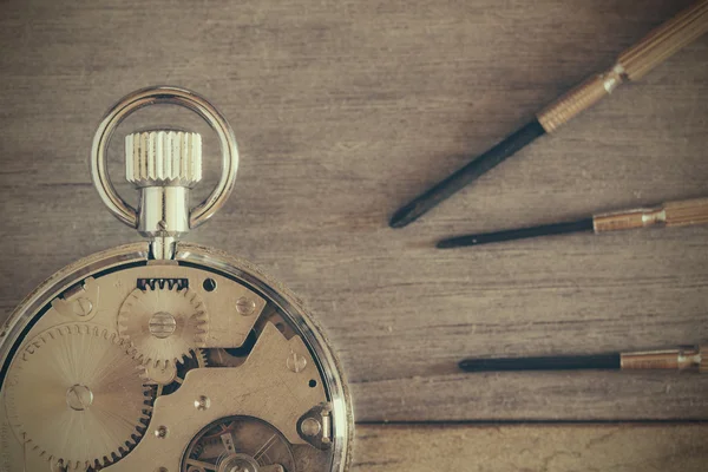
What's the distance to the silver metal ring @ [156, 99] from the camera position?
Around 17.0 cm.
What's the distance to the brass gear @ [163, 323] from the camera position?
Around 16.8 cm.
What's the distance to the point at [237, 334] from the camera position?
Around 17.0 cm.
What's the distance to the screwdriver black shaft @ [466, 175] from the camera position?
Around 19.0 cm.
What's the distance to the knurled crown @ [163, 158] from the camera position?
Around 16.7 cm.
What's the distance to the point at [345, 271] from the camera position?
Around 19.4 cm.
